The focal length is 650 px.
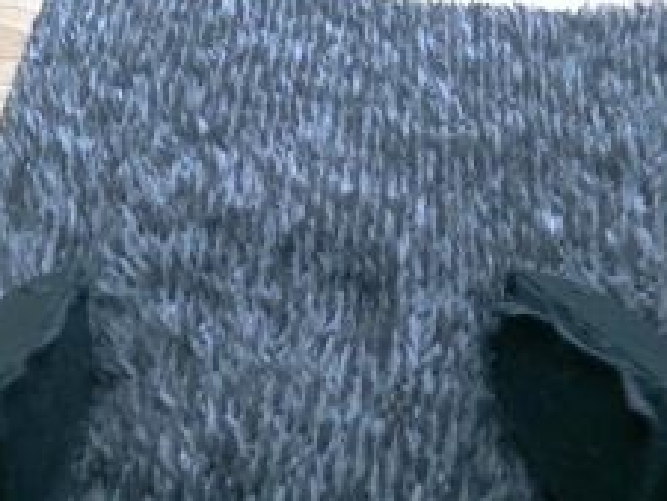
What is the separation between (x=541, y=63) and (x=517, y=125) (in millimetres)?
18

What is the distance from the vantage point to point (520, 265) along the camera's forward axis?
0.097m

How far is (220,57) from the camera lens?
4.82 inches

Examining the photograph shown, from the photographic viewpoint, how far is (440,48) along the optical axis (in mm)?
131

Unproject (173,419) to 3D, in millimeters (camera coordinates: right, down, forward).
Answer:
(-20, 21, 79)

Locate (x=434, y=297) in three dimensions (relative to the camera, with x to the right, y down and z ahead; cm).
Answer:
(1.4, 0.7, 9.7)

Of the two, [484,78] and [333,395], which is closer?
[333,395]

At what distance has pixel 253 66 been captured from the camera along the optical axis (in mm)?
123

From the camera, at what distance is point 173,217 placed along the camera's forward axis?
0.340 feet

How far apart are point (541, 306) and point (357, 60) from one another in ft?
0.214

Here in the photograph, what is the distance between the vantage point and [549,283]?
88 mm

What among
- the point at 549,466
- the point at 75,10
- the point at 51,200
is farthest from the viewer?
the point at 75,10

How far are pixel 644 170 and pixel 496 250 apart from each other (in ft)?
0.127

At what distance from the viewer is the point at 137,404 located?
79 millimetres

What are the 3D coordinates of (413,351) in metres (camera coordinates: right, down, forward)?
(0.011, 0.014, 0.092)

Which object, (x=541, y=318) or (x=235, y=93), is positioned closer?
(x=541, y=318)

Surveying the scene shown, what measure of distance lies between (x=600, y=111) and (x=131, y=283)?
91 mm

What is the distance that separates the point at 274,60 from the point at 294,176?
27 millimetres

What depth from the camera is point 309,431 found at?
3.14 inches

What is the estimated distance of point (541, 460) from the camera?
0.080 metres

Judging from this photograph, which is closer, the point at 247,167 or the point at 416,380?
the point at 416,380

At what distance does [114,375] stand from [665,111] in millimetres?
109

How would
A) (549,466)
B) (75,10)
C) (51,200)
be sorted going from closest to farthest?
(549,466), (51,200), (75,10)
